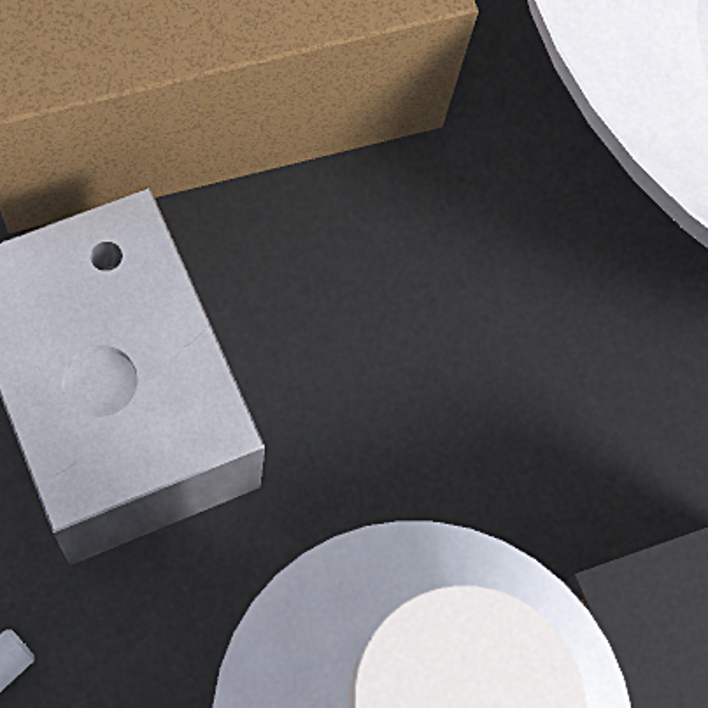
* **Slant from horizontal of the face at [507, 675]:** 0 degrees
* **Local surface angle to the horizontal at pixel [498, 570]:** 54 degrees
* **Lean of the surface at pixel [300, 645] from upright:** 35 degrees
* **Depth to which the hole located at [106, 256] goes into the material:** 15 mm
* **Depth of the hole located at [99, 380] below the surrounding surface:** 3 mm
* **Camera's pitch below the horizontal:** 70 degrees
